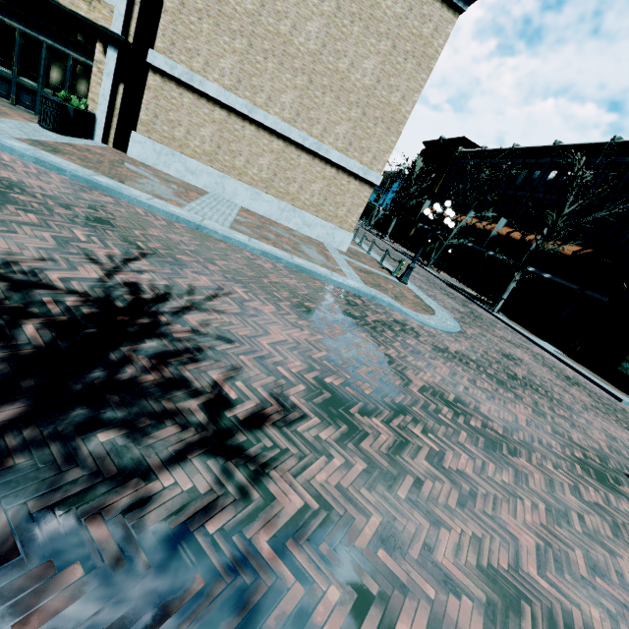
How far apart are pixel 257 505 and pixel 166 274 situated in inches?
146

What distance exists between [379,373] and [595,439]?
18.6ft

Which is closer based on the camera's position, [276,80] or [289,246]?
[289,246]

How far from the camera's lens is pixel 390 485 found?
2.97m

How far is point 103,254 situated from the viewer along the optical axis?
4.48 meters

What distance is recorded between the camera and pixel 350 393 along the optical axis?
4090 millimetres

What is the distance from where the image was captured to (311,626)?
5.75 ft

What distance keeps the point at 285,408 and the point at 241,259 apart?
15.0 ft

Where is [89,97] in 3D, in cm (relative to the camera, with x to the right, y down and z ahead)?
(-778, -750, 1089)

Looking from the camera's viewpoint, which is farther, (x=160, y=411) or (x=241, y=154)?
(x=241, y=154)

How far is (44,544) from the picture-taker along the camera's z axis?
5.16 ft

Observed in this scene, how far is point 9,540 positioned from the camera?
60.2 inches

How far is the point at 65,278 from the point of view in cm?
358

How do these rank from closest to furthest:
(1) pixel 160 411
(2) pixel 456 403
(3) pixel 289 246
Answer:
(1) pixel 160 411
(2) pixel 456 403
(3) pixel 289 246

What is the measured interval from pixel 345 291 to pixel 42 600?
7.77 metres

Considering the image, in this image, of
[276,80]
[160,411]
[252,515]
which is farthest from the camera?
[276,80]

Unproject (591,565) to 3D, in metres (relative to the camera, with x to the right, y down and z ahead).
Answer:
(2.83, 2.57, 3.21)

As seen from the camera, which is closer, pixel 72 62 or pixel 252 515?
pixel 252 515

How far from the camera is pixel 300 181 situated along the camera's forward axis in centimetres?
1300

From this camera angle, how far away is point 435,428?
4.27 metres

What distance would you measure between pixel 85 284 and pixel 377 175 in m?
12.3

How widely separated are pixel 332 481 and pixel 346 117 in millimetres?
13228

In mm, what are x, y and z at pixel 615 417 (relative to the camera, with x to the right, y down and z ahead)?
(9204, 3138, 9609)
